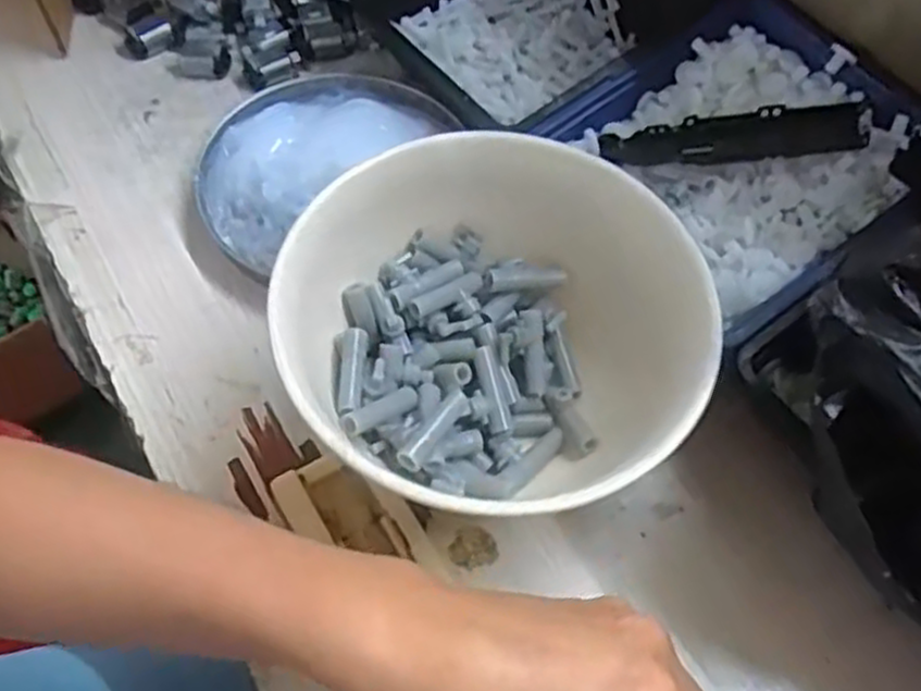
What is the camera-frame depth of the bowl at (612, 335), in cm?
33.6
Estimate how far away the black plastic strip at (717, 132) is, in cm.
39.6
